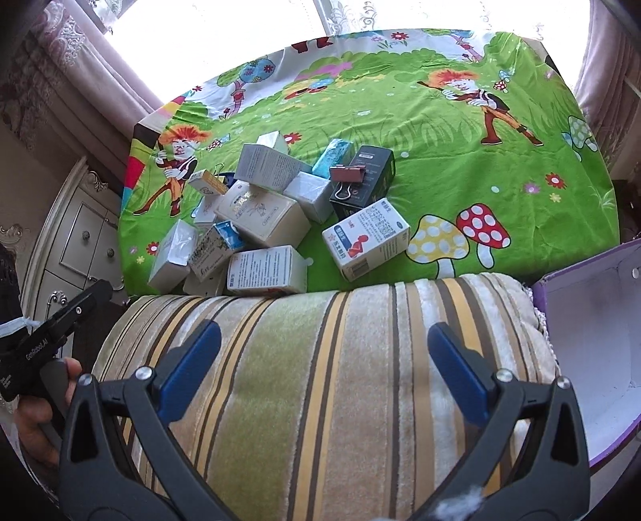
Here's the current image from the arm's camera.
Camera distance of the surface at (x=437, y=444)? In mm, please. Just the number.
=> 79
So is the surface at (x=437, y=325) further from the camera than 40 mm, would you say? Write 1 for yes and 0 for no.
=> 1
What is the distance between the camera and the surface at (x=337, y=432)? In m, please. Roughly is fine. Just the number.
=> 0.10
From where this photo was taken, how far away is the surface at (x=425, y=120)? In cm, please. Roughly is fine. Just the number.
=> 30
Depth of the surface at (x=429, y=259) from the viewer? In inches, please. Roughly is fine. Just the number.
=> 9
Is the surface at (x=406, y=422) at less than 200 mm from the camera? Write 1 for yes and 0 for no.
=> 1
